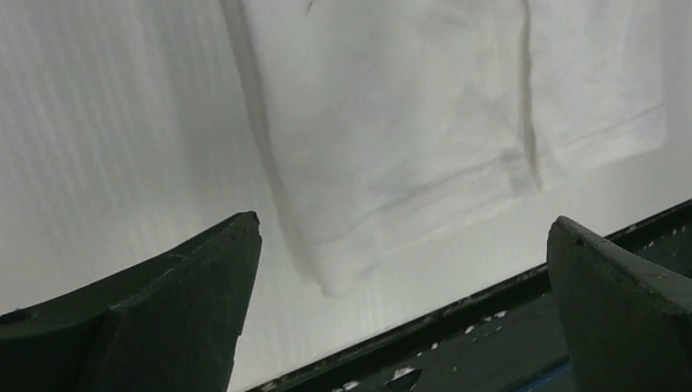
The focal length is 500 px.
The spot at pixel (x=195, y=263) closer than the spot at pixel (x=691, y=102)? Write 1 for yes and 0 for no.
1
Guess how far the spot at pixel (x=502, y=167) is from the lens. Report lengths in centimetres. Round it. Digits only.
25
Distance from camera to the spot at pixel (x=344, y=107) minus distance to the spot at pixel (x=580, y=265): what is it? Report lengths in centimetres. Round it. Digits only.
9
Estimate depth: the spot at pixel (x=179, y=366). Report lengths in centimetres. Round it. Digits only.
10
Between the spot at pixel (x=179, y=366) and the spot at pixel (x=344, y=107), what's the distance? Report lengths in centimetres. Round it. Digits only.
13
